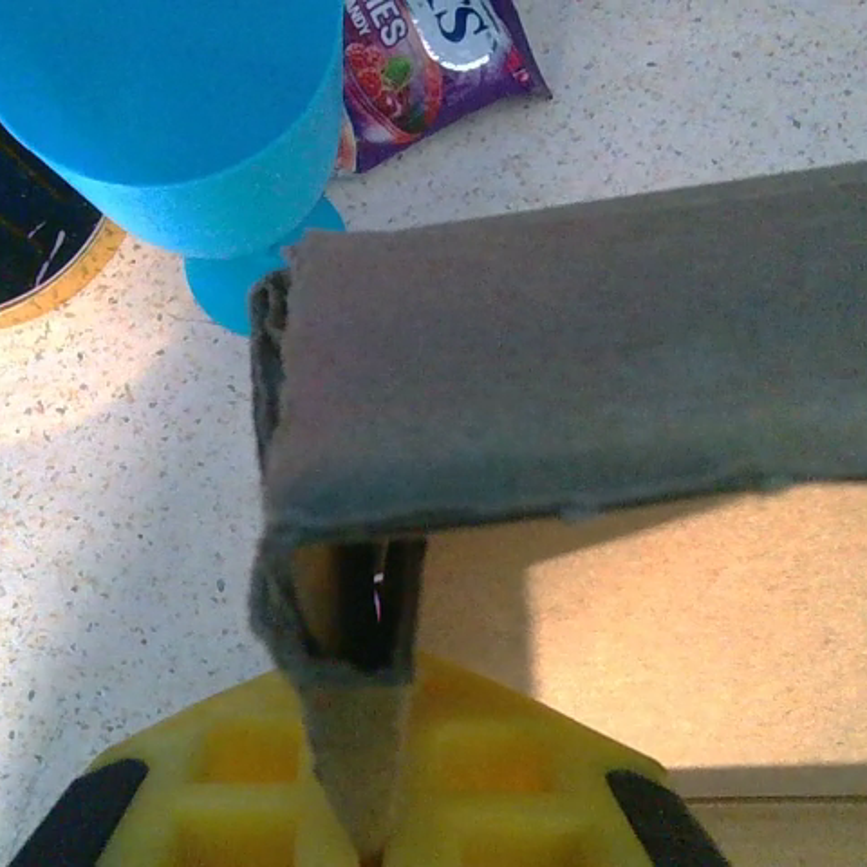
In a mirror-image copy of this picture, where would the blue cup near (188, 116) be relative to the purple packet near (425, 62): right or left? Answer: right
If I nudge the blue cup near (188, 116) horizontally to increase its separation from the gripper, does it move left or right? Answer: left
